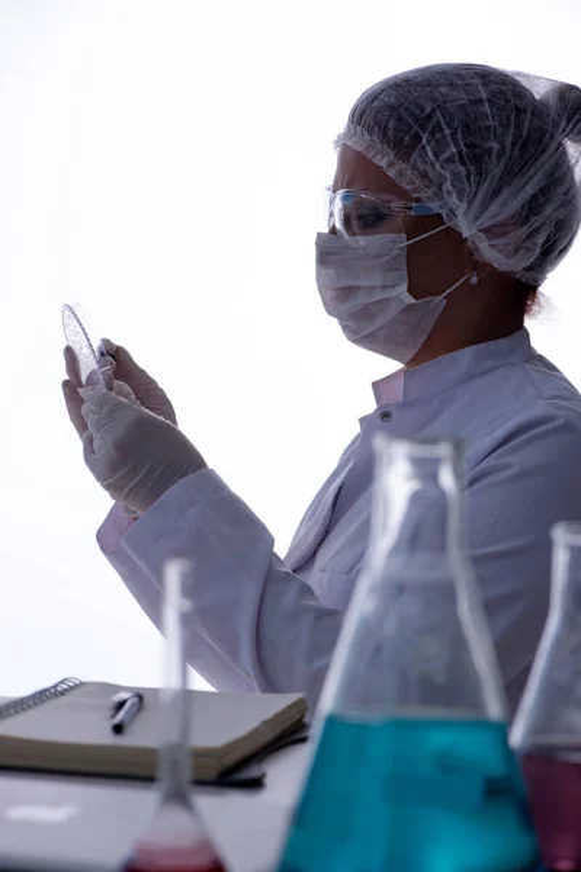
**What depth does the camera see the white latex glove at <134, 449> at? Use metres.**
1.351 metres.

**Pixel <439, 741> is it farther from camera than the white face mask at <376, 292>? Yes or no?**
No.

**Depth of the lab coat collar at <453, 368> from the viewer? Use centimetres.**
156.7 centimetres.

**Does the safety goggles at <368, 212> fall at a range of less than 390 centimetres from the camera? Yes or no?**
Yes.

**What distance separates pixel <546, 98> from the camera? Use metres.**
1.598 metres.

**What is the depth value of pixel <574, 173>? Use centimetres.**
160.4 centimetres.

